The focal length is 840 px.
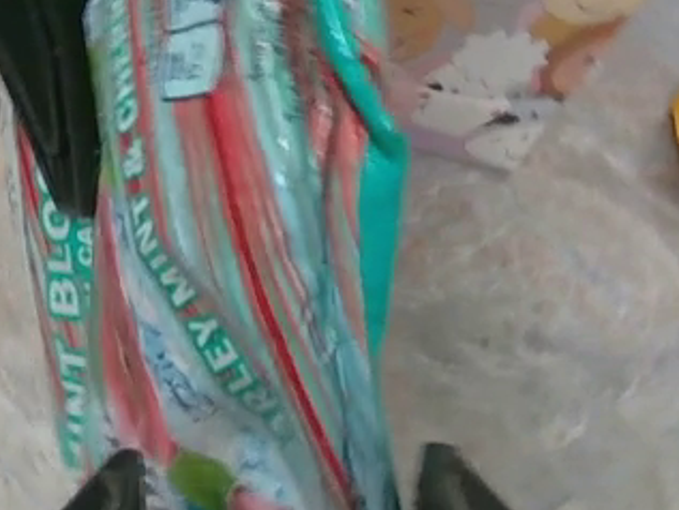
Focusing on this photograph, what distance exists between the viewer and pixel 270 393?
0.105 metres

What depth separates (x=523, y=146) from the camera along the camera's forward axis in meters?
0.447

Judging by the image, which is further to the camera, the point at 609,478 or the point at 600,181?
the point at 600,181

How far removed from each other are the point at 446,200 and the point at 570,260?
7.2cm

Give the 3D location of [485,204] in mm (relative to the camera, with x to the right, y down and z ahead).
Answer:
(75, -27, 447)

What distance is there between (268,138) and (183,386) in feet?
0.118

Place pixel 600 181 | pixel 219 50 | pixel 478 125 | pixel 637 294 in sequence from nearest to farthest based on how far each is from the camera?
pixel 219 50
pixel 478 125
pixel 637 294
pixel 600 181

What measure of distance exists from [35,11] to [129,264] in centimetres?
5.0

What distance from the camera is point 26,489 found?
0.289m

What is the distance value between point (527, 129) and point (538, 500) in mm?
180

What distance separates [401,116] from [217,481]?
1.052ft

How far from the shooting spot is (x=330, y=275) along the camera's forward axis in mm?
102

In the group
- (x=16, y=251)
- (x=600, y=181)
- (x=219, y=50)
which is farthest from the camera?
(x=600, y=181)

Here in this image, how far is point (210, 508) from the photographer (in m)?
0.117

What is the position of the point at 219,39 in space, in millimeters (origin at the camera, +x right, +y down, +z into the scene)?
(-15, -28, 106)

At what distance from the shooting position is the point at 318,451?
0.346 feet

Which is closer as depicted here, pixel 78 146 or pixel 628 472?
pixel 78 146

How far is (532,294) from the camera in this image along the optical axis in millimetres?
425

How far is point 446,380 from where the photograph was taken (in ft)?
1.244

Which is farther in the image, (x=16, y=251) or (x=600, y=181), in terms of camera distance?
(x=600, y=181)

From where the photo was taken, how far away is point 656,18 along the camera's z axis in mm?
619

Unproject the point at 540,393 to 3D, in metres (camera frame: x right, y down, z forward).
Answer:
(0.090, 0.062, 0.394)

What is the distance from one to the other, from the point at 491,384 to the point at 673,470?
0.301 feet
